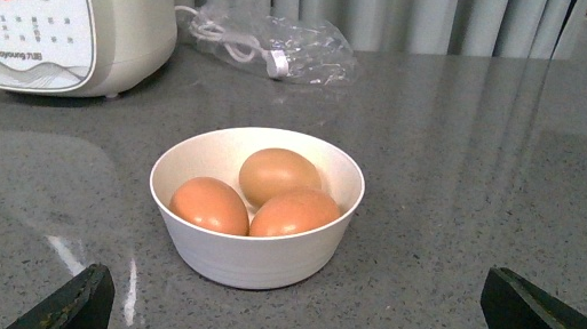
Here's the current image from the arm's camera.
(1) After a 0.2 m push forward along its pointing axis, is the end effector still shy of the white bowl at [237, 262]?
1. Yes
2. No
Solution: 2
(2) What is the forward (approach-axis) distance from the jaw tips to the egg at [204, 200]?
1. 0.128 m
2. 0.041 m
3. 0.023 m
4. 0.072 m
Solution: 1
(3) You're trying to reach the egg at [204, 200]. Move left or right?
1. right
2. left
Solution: 2
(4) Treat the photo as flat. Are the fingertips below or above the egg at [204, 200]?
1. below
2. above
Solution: 1
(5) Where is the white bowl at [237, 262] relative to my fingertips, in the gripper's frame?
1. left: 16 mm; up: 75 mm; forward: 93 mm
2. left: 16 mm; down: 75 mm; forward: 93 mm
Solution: 2
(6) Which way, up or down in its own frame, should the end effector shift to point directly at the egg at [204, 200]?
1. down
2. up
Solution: 1
